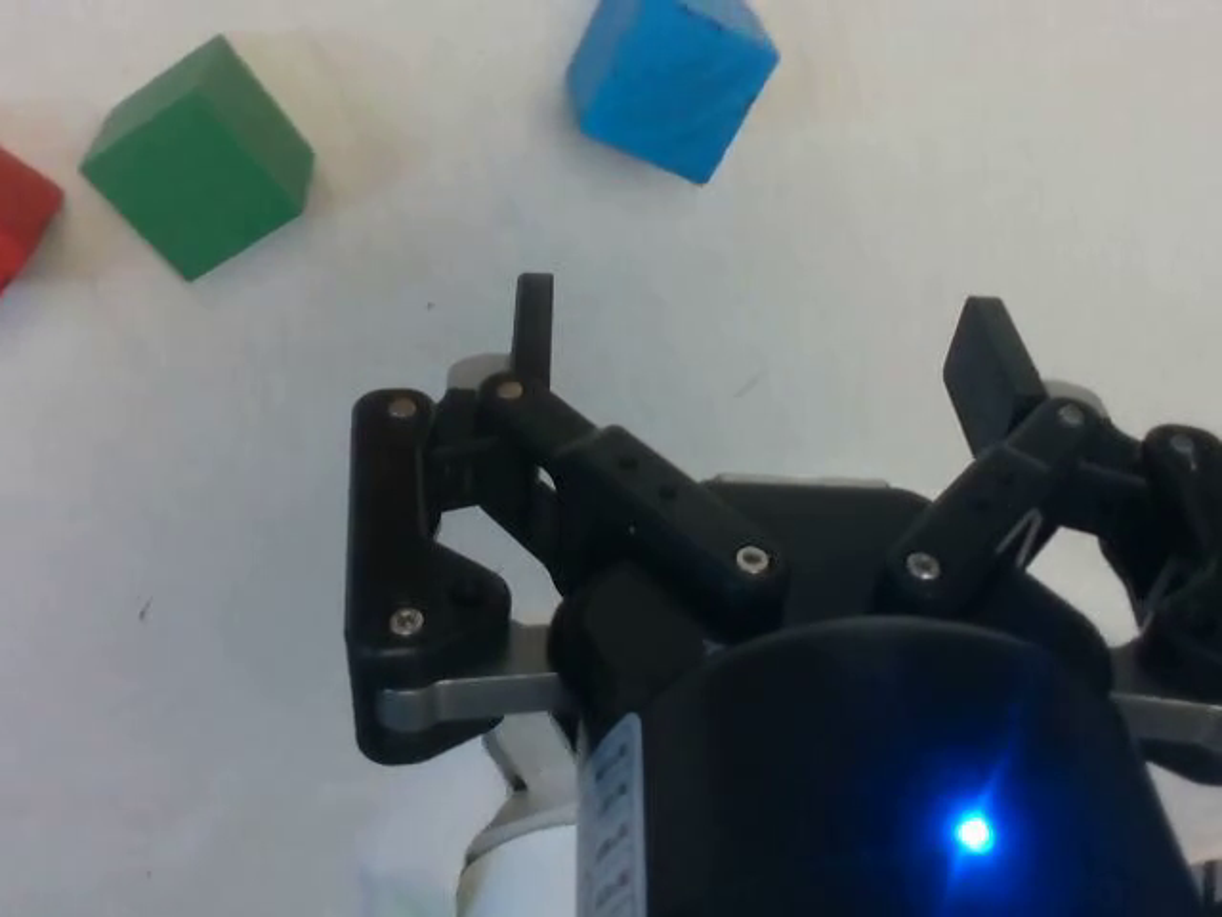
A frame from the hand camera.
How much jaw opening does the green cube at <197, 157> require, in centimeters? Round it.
7 centimeters.
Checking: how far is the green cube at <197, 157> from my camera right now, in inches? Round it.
14 inches.
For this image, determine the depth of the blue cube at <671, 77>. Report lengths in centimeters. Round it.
37 centimeters.
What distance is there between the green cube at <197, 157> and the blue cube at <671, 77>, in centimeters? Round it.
15 centimeters.
